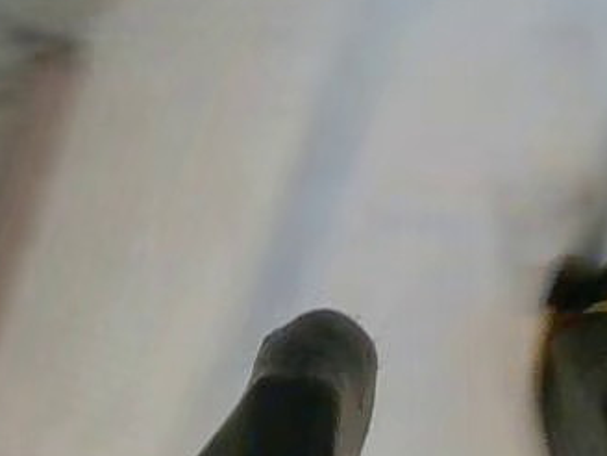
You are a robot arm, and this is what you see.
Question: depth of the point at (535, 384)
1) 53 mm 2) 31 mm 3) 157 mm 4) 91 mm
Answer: 4) 91 mm

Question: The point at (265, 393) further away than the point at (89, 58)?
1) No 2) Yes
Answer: 1) No

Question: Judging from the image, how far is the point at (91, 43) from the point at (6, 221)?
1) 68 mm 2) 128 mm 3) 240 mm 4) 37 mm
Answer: 3) 240 mm

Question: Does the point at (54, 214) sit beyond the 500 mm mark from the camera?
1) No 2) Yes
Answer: 2) Yes

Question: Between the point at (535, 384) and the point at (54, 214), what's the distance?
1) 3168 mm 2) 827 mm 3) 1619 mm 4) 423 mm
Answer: 2) 827 mm

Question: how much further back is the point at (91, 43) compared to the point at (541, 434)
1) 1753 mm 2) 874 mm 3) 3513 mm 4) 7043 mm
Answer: 2) 874 mm

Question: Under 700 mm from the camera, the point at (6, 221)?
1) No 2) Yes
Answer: 1) No

